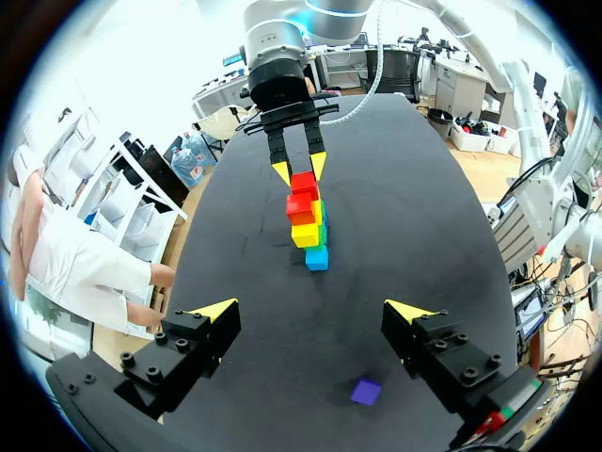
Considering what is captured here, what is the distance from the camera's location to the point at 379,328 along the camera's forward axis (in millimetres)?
245

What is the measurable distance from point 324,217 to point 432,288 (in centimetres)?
21.7

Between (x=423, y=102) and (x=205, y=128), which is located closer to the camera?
(x=205, y=128)

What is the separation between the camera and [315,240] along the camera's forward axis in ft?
0.848

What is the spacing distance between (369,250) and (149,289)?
1.590 meters

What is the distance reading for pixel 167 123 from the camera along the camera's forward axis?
178.7 cm

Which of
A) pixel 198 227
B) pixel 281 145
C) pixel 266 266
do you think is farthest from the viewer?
pixel 198 227

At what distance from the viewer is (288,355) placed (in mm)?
250

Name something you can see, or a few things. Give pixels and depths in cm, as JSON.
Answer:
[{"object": "purple cube", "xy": [367, 392], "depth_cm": 17.7}]

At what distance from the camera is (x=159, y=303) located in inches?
45.20

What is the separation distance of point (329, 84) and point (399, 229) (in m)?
2.609

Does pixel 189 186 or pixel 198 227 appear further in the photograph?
pixel 189 186

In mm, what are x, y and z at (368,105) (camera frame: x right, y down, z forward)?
(205, -437, 577)

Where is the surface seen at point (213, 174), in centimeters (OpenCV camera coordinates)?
(-29.8, -17.0, 54.1)

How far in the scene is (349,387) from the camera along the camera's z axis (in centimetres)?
20.7

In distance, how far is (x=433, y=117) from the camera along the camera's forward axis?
135.4 cm

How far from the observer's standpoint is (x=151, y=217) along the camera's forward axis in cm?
122.3

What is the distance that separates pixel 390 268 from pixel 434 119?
1836 millimetres
